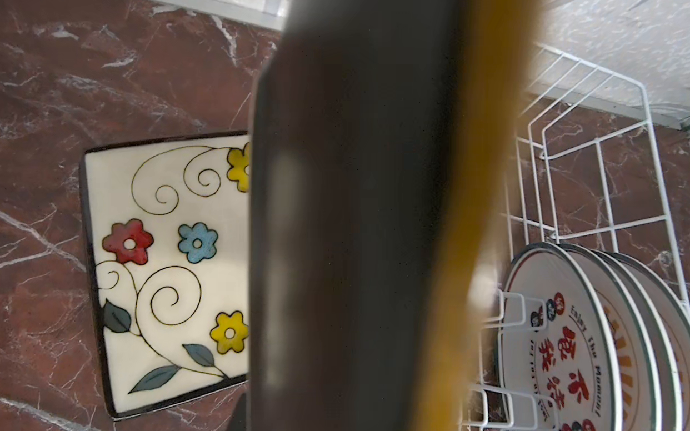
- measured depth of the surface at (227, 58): 41.0 centimetres
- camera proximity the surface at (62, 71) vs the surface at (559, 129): the surface at (62, 71)
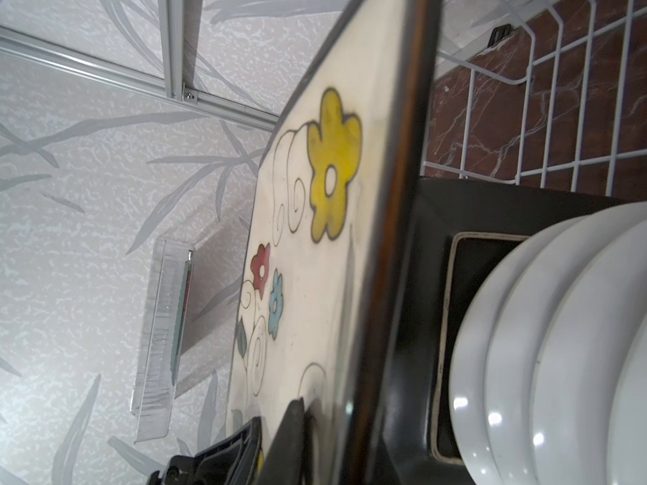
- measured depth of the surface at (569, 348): 13.0 centimetres
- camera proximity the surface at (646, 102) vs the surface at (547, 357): the surface at (547, 357)
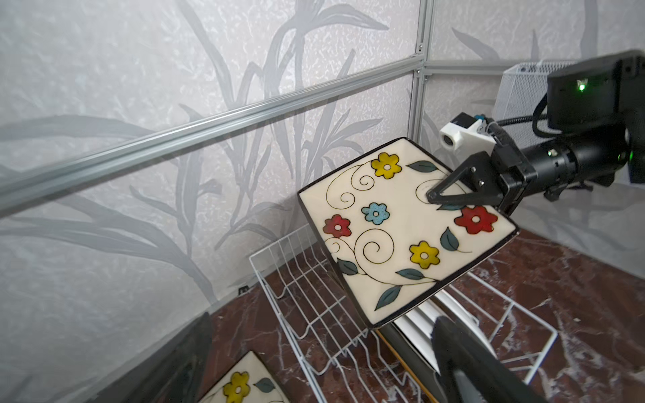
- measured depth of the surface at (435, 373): 24.9 centimetres
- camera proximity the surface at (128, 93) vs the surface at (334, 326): the surface at (128, 93)
